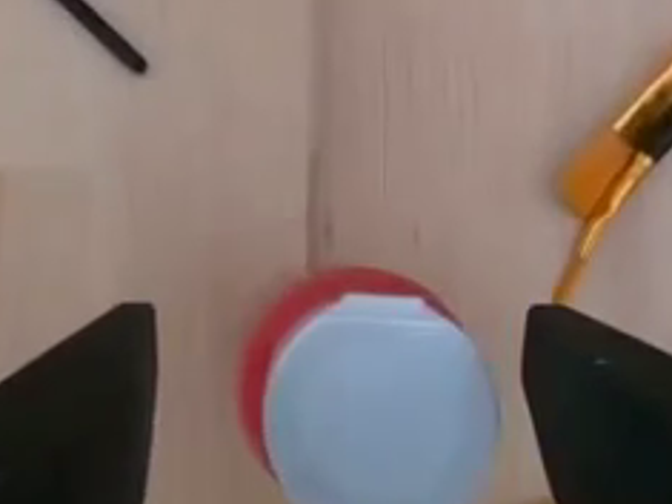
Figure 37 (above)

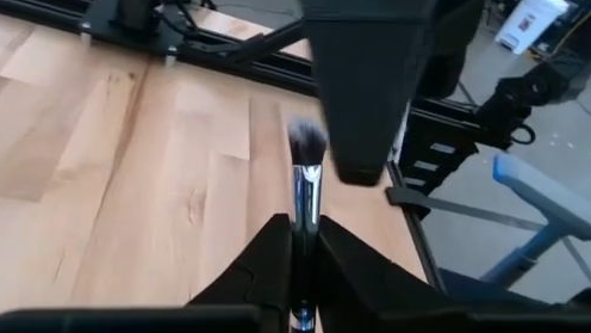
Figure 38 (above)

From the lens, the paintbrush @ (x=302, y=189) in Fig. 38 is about 93 mm away.
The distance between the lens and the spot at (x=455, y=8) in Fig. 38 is 127 mm.
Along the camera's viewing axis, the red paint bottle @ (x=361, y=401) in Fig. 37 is 105 mm out.
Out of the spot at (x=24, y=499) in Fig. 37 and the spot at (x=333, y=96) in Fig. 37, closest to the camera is the spot at (x=24, y=499) in Fig. 37.
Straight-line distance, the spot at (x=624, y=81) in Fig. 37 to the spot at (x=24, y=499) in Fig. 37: 179 mm.
